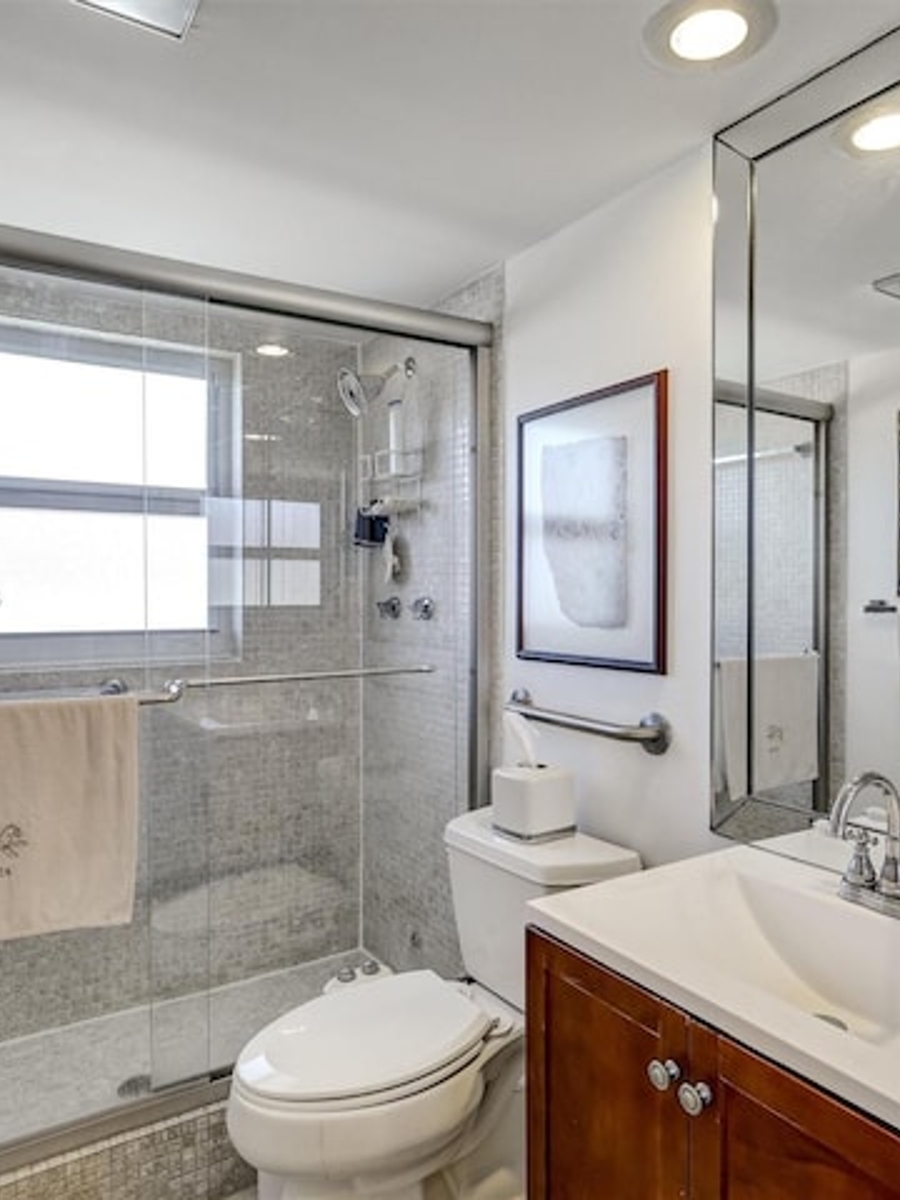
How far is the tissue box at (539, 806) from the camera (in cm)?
178.7
